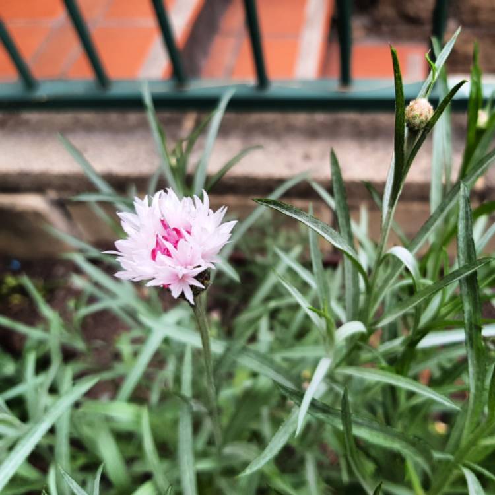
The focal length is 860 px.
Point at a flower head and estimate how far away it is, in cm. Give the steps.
Position in the image: (171, 241)
Edge pixels: (119, 260), (234, 222)
Apparent size = √((234 − 119)² + (260 − 222)²) = 121 px
True size ≈ 4.3 cm
Depth = focal length × true size ÷ apparent size = 860 × 4.3 ÷ 121 = 30.6 cm
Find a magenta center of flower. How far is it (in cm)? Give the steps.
Position in the image: (166, 237)
Edge pixels: (153, 260), (175, 227)
Apparent size = √((175 − 153)² + (260 − 227)²) = 40 px
True size ≈ 1.4 cm
Depth = focal length × true size ÷ apparent size = 860 × 1.4 ÷ 40 = 30.1 cm
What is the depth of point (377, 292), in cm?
37.3
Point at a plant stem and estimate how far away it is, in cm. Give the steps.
Position in the image: (208, 362)
Edge pixels: (198, 294), (218, 447)
Apparent size = √((218 − 198)² + (447 − 294)²) = 154 px
True size ≈ 6.3 cm
Depth = focal length × true size ÷ apparent size = 860 × 6.3 ÷ 154 = 35.2 cm
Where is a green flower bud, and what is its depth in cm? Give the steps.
Position in the image: (418, 113)
Edge pixels: (411, 129), (425, 98)
Apparent size = √((425 − 411)² + (129 − 98)²) = 34 px
True size ≈ 1.1 cm
Depth = focal length × true size ÷ apparent size = 860 × 1.1 ÷ 34 = 27.8 cm
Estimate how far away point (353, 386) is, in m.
0.437
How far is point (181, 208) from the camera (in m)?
0.306
